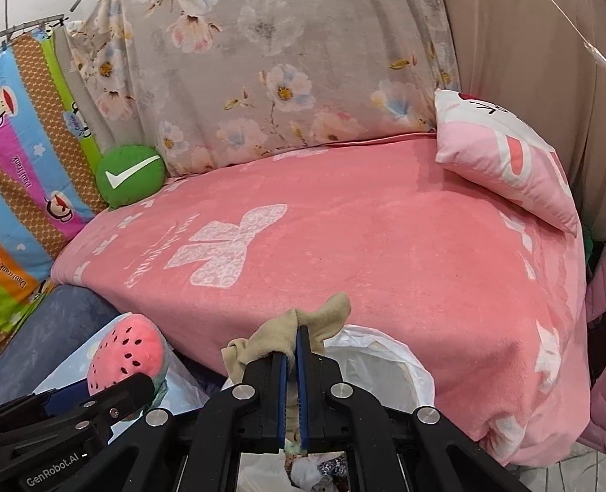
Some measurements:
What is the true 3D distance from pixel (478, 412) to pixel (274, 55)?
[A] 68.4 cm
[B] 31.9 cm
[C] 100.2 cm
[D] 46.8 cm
[C] 100.2 cm
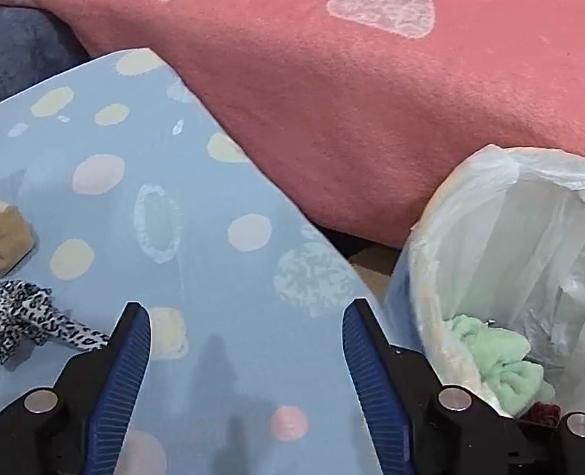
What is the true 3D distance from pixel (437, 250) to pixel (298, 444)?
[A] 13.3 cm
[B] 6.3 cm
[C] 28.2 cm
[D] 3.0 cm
[A] 13.3 cm
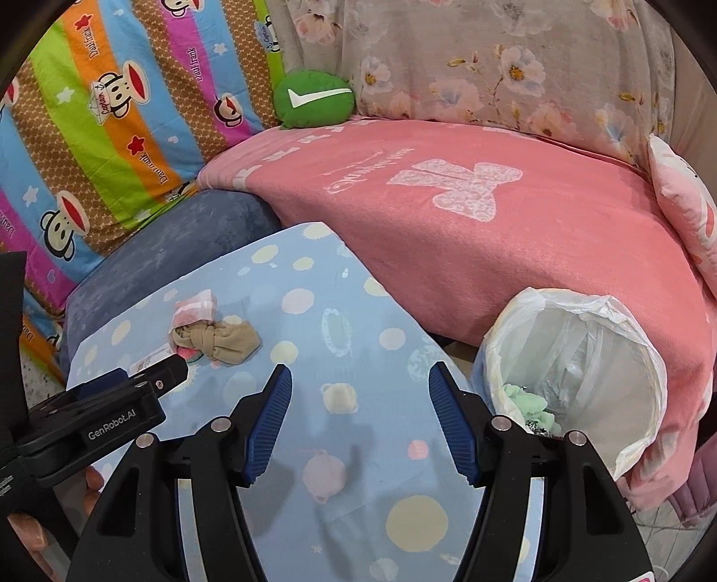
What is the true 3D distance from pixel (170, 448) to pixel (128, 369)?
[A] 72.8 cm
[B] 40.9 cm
[B] 40.9 cm
